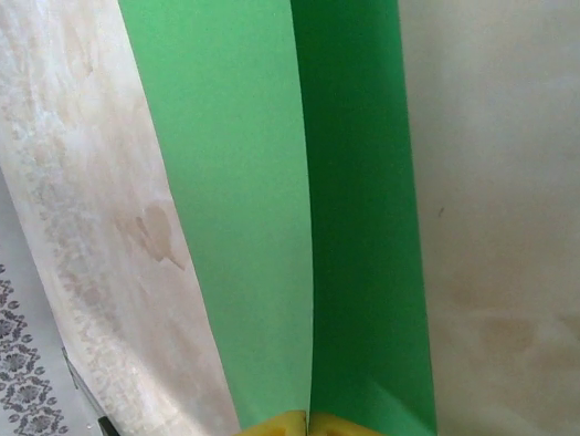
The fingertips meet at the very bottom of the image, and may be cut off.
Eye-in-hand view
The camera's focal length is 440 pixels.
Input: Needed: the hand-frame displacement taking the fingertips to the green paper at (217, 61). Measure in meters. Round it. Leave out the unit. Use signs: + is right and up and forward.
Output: -0.02, 0.07, 0.05
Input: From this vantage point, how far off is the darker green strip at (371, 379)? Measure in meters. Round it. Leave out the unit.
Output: 0.10
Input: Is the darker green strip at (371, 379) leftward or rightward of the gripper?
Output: right
